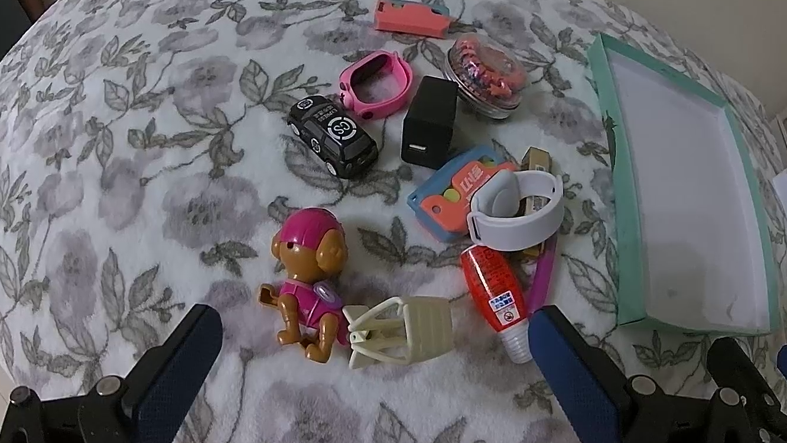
(1) Pulling a string tight with the red-white glue bottle at column 491, row 282 as the anchor and the black toy car as the far end, which way does it stretch in the image, left or right?
Solution: left
(2) If someone behind the camera can't find the red-white glue bottle at column 491, row 282, should I say check to the left or right of the black toy car?
Solution: right
(3) If you slide a sheet of paper up over the printed photo from its bottom edge, which of the black toy car or the red-white glue bottle at column 491, row 282 gets hidden first?
Solution: the red-white glue bottle
